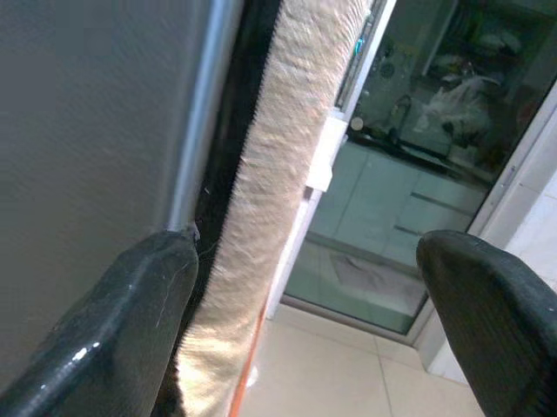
> The surface at column 177, row 115 or the surface at column 286, row 214, which one's closer? Answer in JSON.
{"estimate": "surface at column 177, row 115"}
> The surface at column 142, row 208 or the surface at column 462, row 300, which one's closer? Answer in JSON.
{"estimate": "surface at column 462, row 300"}
> The surface at column 544, row 214 or the surface at column 323, row 92, which one's closer? Answer in JSON.
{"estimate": "surface at column 323, row 92"}
> Can you estimate how far the surface at column 286, row 214 is from the surface at column 544, row 214, in inches? Answer in JSON.
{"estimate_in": 46.4}
> Roughly how far is the surface at column 142, row 208 from the surface at column 177, row 115 in the actual scene, in inches? Answer in JSON.
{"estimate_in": 1.6}
